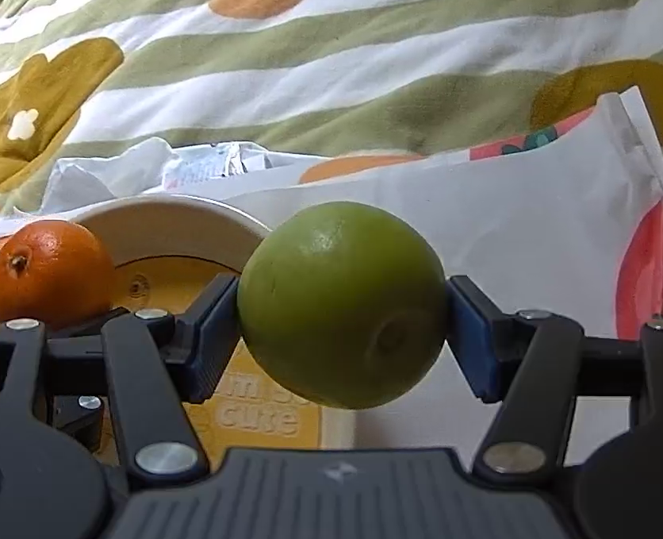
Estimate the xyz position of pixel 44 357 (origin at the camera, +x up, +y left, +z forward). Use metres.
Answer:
(-0.016, 0.046, 0.088)

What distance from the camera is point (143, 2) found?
0.687m

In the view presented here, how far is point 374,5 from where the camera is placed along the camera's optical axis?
58.5 centimetres

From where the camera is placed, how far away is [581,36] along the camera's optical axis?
48.7cm

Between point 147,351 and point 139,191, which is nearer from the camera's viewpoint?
point 147,351

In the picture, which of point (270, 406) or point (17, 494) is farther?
point (270, 406)

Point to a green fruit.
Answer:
[343, 304]

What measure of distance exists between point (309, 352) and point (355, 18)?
1.777 ft

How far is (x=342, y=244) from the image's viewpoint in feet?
0.390

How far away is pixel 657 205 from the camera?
0.203 metres

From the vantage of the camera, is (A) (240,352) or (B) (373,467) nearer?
(B) (373,467)

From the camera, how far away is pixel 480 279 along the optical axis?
0.797 feet

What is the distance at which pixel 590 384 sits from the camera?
0.092 meters

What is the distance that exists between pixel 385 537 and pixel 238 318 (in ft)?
0.276

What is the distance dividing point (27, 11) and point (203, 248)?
0.799 meters

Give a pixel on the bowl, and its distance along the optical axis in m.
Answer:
[173,219], 0.264 m

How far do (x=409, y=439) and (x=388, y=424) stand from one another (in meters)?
0.011

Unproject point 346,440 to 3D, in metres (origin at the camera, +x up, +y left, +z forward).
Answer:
(-0.058, -0.005, 0.195)

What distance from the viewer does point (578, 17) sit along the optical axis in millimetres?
494
